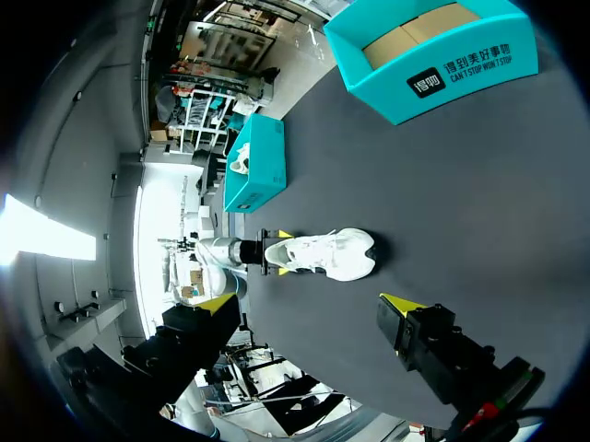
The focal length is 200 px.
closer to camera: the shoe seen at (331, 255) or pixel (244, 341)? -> shoe seen at (331, 255)
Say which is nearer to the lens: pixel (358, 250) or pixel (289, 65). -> pixel (358, 250)
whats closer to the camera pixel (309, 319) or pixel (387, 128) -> pixel (387, 128)
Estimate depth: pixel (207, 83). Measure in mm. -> 2100
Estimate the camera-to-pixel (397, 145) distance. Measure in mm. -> 321
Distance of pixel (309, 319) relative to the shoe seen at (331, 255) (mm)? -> 291
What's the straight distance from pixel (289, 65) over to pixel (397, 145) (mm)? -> 3329
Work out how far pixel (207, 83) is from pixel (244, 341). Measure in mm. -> 3756
